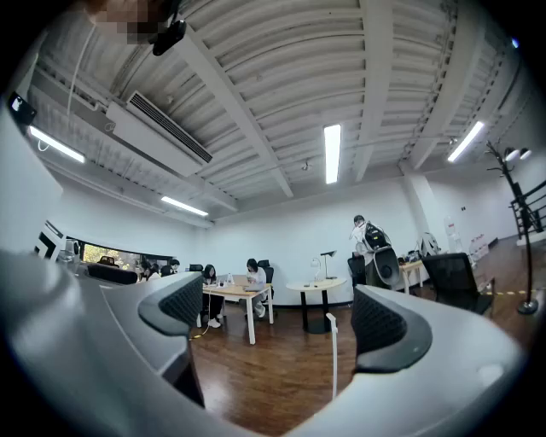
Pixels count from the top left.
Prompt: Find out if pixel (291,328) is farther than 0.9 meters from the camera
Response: yes

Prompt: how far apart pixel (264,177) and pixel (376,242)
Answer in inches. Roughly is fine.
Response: 96

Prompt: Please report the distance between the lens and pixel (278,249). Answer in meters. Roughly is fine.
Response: 2.98

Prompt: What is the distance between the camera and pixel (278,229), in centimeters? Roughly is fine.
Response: 312

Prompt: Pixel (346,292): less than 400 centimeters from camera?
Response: yes

